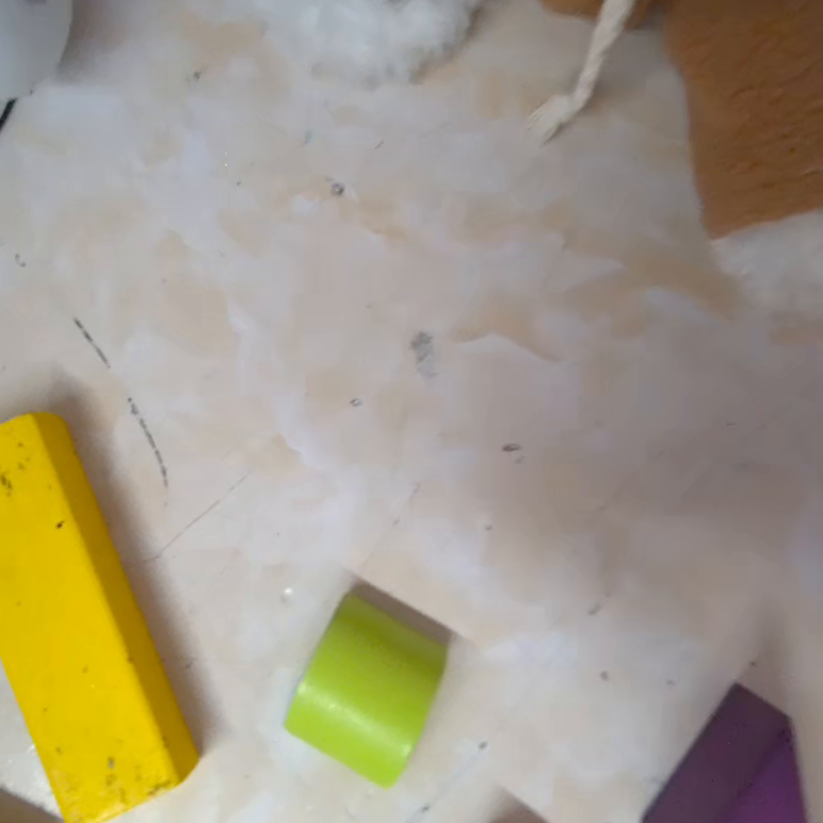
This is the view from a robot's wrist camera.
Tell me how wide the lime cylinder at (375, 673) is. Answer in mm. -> Maybe 30 millimeters.
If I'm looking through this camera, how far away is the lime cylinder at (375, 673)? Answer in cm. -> The lime cylinder at (375, 673) sits about 17.0 centimeters away.
